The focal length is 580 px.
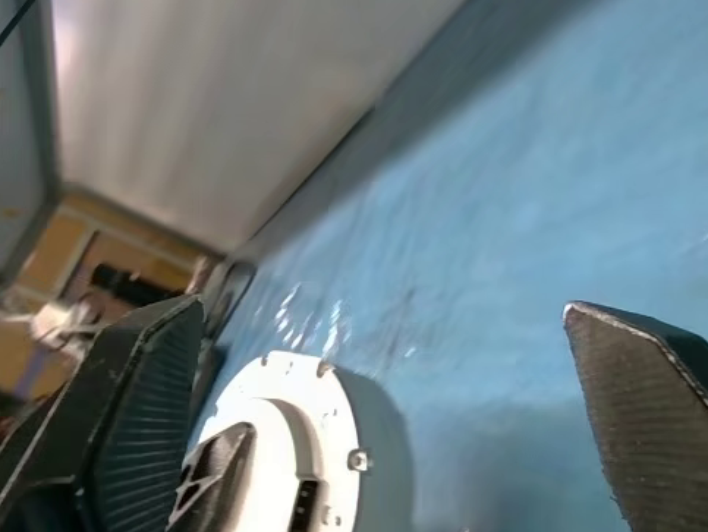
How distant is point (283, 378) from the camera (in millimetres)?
203

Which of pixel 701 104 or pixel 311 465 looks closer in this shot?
pixel 311 465

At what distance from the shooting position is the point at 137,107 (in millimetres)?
884

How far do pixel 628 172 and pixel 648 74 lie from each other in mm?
56

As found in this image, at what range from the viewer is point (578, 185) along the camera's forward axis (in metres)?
0.287

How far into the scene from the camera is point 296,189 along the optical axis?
99.6cm

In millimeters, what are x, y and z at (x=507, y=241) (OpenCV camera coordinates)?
(84, -14, 323)

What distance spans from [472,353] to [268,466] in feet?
0.496

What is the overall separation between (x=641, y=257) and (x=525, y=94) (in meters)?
0.190

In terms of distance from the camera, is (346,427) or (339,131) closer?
(346,427)

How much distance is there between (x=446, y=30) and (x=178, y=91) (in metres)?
0.412

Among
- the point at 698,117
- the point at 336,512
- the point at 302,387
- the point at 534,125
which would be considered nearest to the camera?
the point at 336,512

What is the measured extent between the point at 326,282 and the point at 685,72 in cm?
39.9

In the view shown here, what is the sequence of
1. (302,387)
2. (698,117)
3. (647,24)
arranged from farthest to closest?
(647,24) → (698,117) → (302,387)

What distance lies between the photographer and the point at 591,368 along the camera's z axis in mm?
100

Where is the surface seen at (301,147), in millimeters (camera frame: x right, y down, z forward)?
(-82, -182, 883)

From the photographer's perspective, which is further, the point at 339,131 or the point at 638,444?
the point at 339,131

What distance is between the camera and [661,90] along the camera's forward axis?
0.864ft

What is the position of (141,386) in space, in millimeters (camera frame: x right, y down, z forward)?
(-27, 15, 72)

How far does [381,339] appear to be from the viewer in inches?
16.21

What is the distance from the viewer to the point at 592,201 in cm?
27.2

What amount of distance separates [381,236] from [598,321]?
0.414 meters

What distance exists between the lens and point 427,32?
2.071ft
